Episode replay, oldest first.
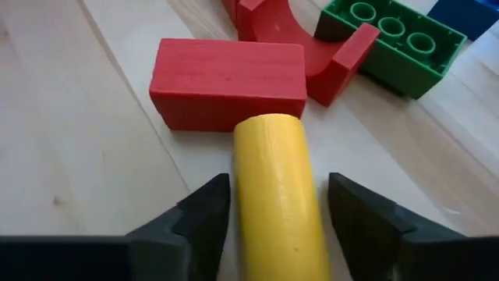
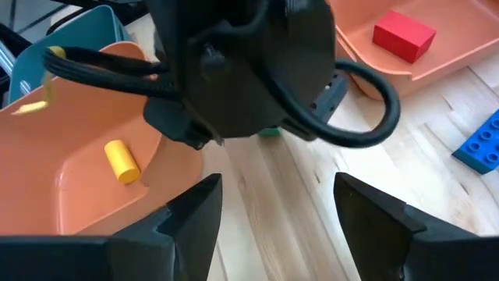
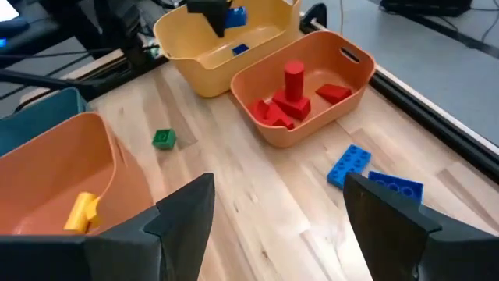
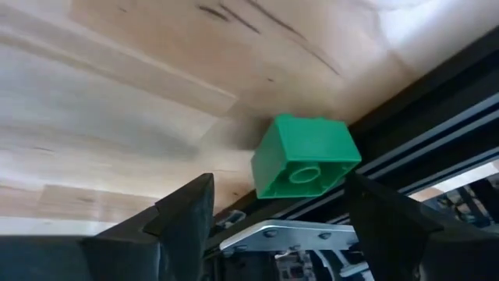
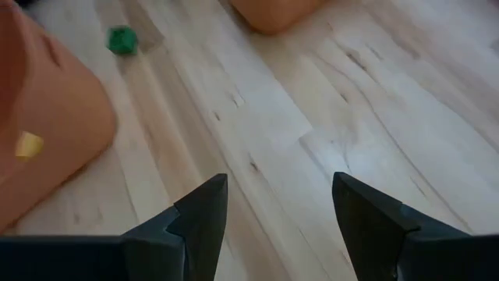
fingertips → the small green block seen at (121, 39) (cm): 35.6
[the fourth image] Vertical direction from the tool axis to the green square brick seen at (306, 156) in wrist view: up
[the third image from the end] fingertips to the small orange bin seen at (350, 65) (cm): right: 15.6, then up: 2.6, then forward: 35.0
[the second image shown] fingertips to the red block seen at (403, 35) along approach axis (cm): 22.5
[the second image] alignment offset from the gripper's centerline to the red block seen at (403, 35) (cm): right: 16.7, then up: 6.9
